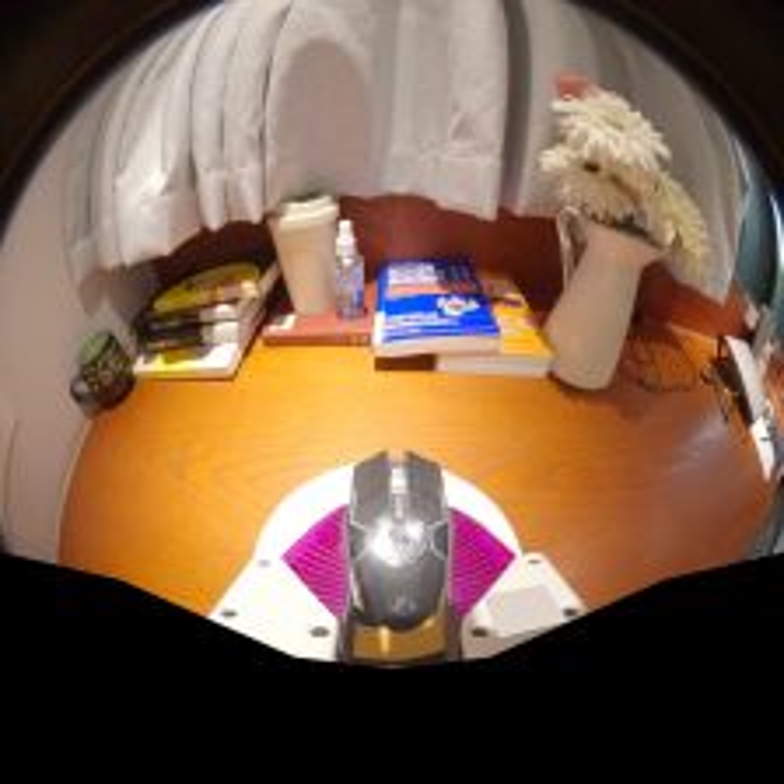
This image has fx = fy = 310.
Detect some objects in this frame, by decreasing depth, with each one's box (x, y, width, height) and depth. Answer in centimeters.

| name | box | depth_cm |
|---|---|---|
| red book | [262, 280, 116, 66] | 40.3 |
| blue book | [371, 256, 129, 101] | 37.9 |
| yellow book | [154, 262, 108, 50] | 36.2 |
| clear spray bottle | [332, 220, 32, 102] | 35.6 |
| yellow book | [434, 270, 119, 108] | 34.7 |
| white travel cup | [266, 192, 74, 123] | 31.4 |
| white pitcher vase | [542, 206, 120, 182] | 31.3 |
| white flower | [539, 144, 98, 76] | 18.3 |

